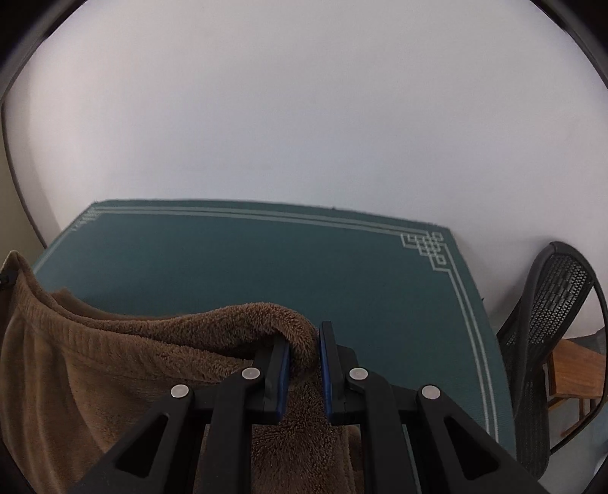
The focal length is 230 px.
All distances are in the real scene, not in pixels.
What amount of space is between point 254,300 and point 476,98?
1.360 feet

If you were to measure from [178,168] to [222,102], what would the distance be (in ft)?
0.470

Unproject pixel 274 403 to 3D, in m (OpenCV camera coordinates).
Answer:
(-0.010, 0.044, 0.063)

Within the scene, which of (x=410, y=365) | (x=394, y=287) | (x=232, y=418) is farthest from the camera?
(x=394, y=287)

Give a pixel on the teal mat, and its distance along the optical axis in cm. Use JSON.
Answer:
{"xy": [265, 274], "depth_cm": 25.3}

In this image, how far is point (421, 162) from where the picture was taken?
0.293m

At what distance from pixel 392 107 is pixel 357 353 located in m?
0.308

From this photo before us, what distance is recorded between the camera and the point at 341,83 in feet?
0.800

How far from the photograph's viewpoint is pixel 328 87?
9.82 inches

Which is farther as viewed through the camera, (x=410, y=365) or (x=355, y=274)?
(x=355, y=274)

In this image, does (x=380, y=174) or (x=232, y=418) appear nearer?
(x=232, y=418)

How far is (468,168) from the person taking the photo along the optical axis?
28.5 centimetres

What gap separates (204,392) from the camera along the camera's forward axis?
0.217 ft

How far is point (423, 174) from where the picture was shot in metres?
0.302

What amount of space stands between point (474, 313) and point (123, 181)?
2.089 ft

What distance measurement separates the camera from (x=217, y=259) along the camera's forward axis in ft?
0.875

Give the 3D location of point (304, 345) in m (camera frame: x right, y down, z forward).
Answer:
(-0.001, 0.036, 0.097)

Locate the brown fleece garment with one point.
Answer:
(113, 360)

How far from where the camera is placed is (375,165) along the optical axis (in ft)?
1.000
